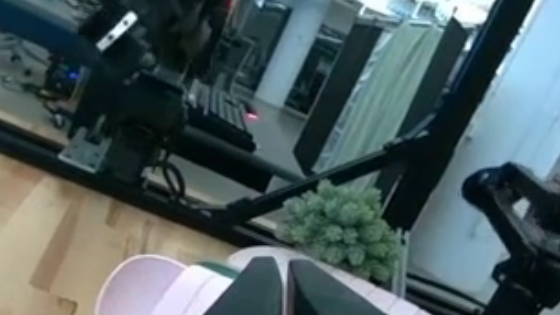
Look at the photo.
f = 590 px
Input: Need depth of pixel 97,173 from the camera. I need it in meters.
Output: 0.707 m
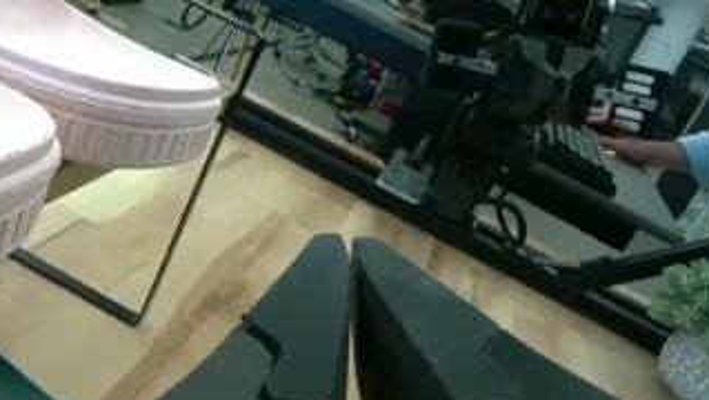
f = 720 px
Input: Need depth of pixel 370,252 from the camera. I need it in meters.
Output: 0.101 m
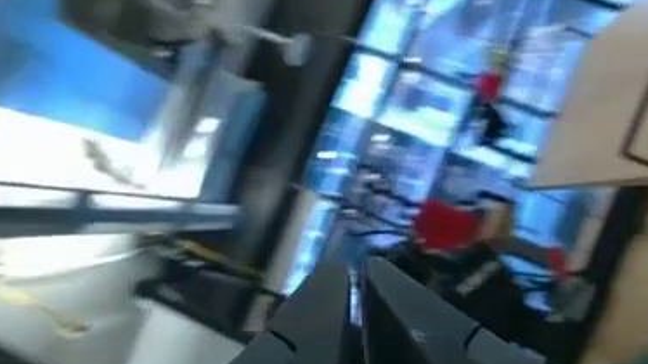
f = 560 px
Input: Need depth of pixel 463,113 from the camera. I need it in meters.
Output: 3.833 m
